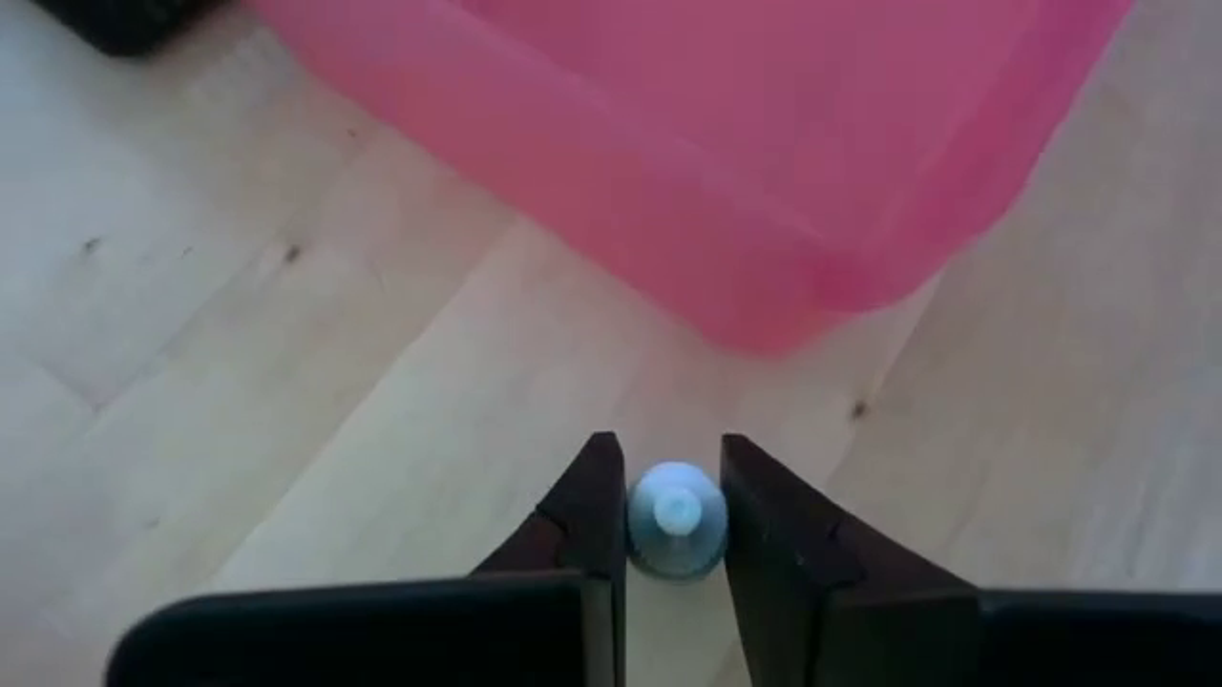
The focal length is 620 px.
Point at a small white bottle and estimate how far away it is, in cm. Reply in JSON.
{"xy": [676, 502], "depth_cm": 8.5}
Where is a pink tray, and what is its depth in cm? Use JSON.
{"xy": [766, 149], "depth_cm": 16.0}
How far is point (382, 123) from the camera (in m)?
0.165
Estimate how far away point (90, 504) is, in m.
0.131
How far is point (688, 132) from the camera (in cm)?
16.3
